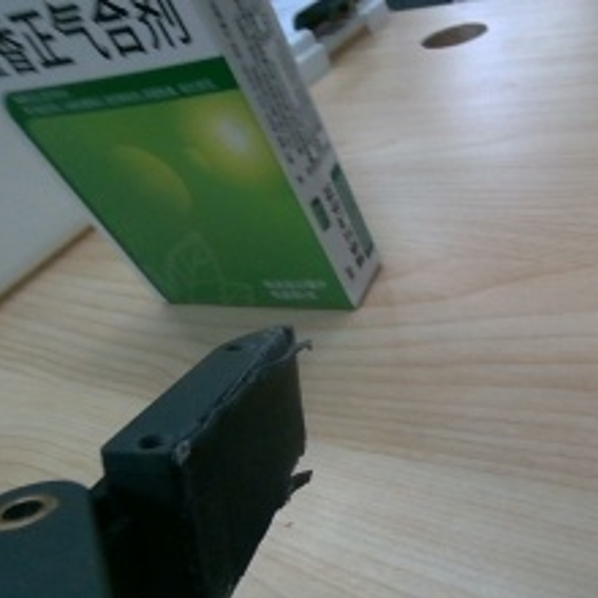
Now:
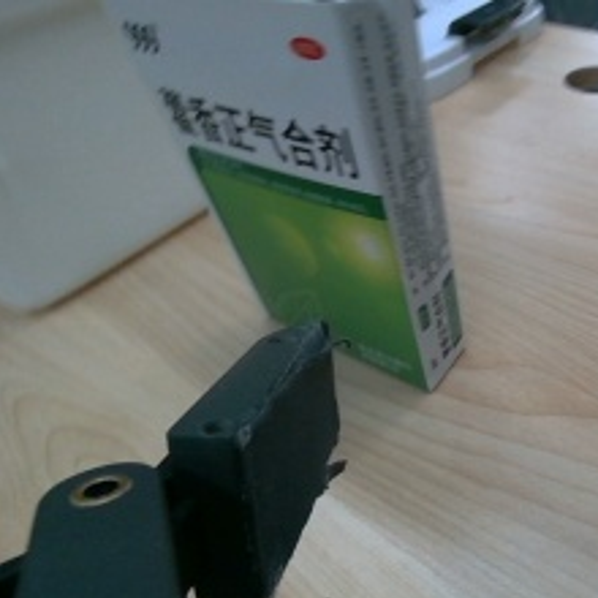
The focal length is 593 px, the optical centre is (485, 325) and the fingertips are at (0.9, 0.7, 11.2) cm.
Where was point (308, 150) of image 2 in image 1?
[127, 28]
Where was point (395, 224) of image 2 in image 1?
[251, 92]
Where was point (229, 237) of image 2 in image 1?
[87, 206]
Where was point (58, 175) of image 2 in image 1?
out of view
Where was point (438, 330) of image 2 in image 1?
[343, 231]
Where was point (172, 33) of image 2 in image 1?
out of view
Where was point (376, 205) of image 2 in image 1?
[222, 70]
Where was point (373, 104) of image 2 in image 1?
out of view
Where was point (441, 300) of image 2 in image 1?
[335, 195]
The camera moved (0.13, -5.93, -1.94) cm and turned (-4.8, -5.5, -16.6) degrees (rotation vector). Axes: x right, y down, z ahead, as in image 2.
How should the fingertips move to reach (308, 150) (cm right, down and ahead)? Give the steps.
Same point in image 1: (127, 28)
Lens distortion: small
Without the rotation = (127, 28) rotated by (4.8, 5.5, 16.6) degrees = (289, -106)
Shift in y = -106 - 150 = -256 px
Pixels from centre = -106 - 325 = -431 px
Depth = (focal length * move down - pixels from centre * move ahead) / shift = (593 * (-5.93) - (-431) * (-1.94)) / (-256) = (-3516.49 - 836.14) / (-256) = -4352.63 / (-256) = 17.0 cm
Right of the camera = (x - centre x) * depth / focal length = (308 - 485) * 17.0 / 593 = -5.1 cm
Down from the camera = (y - centre y) * depth / focal length = (150 - 325) * 17.0 / 593 = -5.0 cm
Offset = (right, down, depth) - fingertips = (-5.1, -5.0, 17.0) - (0.9, 0.7, 11.2) = (-6.0, -5.7, 5.8) cm
Between the fingers? no
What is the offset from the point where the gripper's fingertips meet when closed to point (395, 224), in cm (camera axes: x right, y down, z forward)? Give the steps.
Same point in image 1: (251, 92)
Lens distortion: small
Without the rotation = (251, 92) rotated by (4.8, 5.5, 16.6) degrees = (389, -10)
Shift in y = -10 - 224 = -234 px
Pixels from centre = -10 - 325 = -335 px
Depth = (focal length * move down - pixels from centre * move ahead) / shift = (593 * (-5.93) - (-335) * (-1.94)) / (-234) = (-3516.49 - 649.9) / (-234) = -4166.39 / (-234) = 17.8 cm
Right of the camera = (x - centre x) * depth / focal length = (395 - 485) * 17.8 / 593 = -2.7 cm
Down from the camera = (y - centre y) * depth / focal length = (224 - 325) * 17.8 / 593 = -3.0 cm
Offset = (right, down, depth) - fingertips = (-2.7, -3.0, 17.8) - (0.9, 0.7, 11.2) = (-3.6, -3.7, 6.6) cm
Between the fingers? no
